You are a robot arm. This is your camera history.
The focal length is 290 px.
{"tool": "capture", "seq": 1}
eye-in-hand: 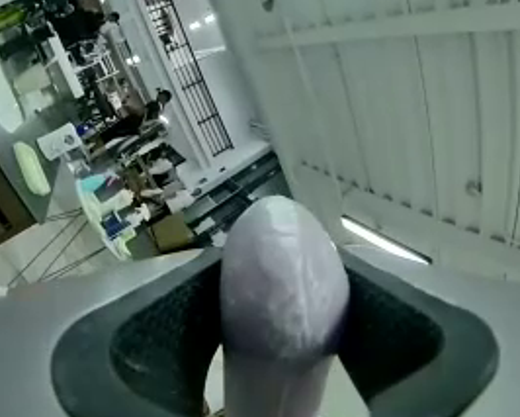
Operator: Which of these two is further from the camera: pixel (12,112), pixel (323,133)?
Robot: pixel (323,133)
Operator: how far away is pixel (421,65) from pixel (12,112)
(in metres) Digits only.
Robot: 2.26
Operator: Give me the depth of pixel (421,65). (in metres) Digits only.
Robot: 1.75
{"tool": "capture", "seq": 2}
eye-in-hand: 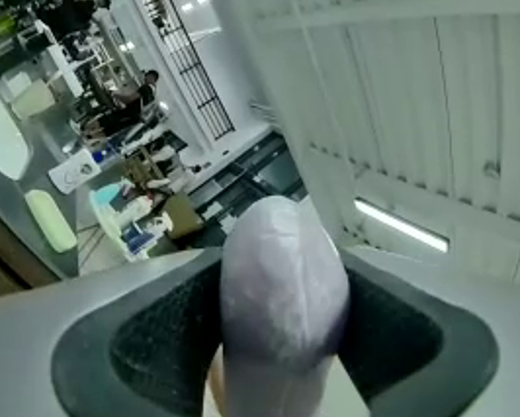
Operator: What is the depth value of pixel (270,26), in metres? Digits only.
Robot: 2.68
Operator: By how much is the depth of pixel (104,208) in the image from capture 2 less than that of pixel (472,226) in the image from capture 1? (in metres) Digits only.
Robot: 0.94
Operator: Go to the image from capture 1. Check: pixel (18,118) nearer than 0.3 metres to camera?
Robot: Nope.
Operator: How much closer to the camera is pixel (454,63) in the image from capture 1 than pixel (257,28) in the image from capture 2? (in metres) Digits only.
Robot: 1.39
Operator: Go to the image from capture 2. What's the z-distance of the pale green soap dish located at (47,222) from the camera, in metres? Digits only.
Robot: 0.50
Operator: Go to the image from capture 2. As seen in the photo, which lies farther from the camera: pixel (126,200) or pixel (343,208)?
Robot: pixel (343,208)
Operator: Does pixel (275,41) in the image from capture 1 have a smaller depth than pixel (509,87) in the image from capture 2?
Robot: Nope.
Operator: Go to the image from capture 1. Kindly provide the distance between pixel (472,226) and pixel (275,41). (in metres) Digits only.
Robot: 2.64
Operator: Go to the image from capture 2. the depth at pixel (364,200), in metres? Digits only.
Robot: 3.34
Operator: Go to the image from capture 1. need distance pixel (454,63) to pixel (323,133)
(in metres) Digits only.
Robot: 1.78
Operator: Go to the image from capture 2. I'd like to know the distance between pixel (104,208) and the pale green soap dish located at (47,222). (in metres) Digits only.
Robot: 0.98
